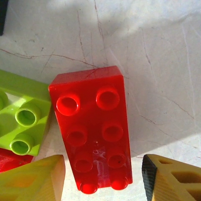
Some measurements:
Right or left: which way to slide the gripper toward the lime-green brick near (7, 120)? left
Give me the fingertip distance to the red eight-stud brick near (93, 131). 1.1 in
